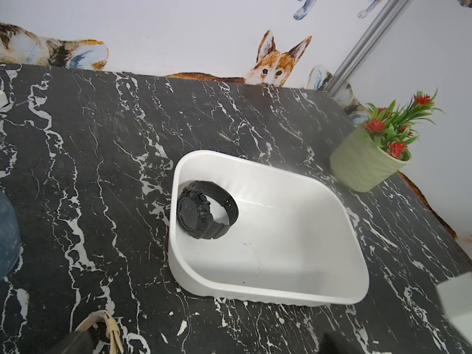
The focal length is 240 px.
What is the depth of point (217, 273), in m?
0.291
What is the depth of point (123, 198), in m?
0.303
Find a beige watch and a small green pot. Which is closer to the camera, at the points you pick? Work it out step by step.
Beige watch: pixel (90, 321), depth: about 21.8 cm
Small green pot: pixel (362, 164), depth: about 42.9 cm
Compare the depths: 21.8 < 42.9
Answer: beige watch
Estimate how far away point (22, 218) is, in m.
0.251
